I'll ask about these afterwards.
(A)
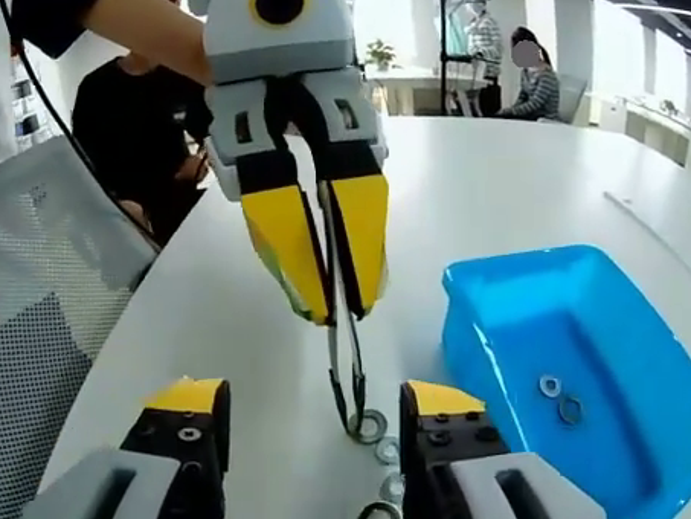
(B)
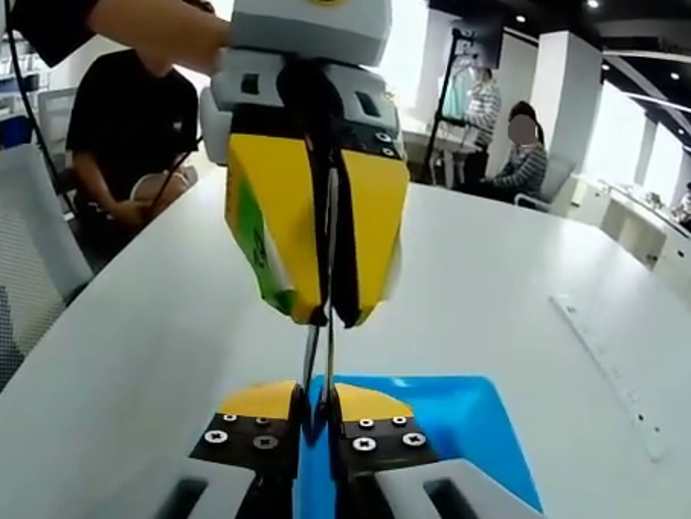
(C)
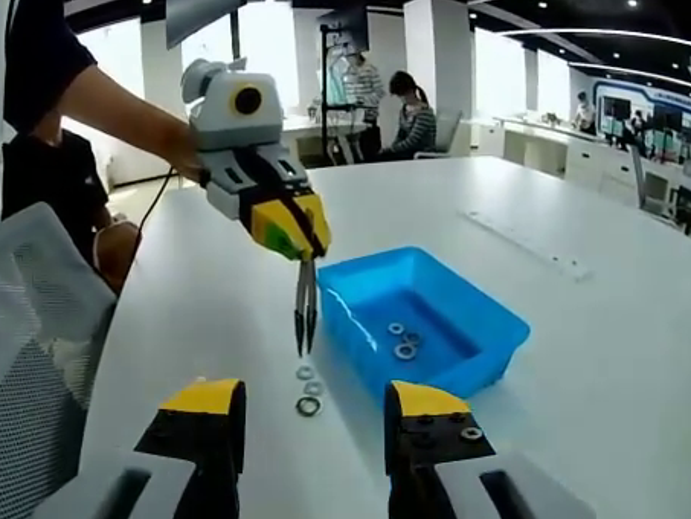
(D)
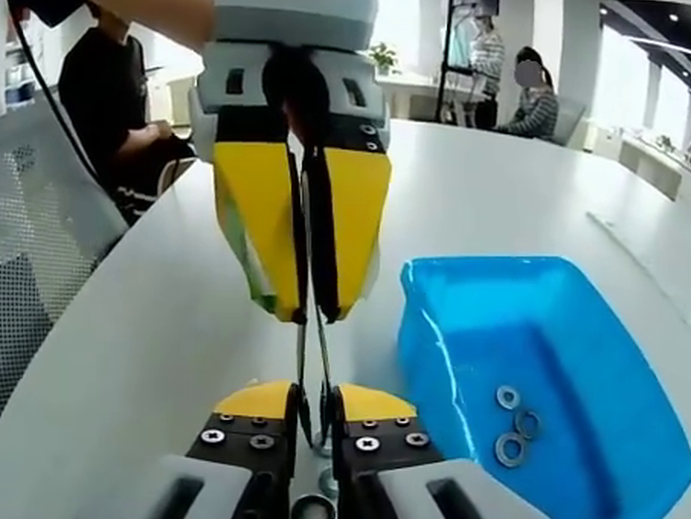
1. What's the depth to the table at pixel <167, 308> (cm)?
18.8
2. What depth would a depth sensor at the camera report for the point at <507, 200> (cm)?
36.8
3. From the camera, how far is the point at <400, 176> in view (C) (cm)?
82.0
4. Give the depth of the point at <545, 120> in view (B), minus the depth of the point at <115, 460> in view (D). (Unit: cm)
314.5
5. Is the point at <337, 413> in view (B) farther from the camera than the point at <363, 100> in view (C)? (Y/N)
N
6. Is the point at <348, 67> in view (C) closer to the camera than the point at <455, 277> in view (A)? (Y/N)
N
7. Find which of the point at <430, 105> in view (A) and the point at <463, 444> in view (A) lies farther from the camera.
point at <430, 105> in view (A)
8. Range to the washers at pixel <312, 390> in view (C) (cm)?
23.8
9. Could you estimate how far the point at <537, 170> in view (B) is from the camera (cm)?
179.5
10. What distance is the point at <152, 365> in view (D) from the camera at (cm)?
15.0
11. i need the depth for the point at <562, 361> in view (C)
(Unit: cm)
24.3
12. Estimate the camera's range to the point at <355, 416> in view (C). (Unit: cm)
21.6
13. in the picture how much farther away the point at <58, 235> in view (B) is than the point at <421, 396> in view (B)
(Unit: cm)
3.9
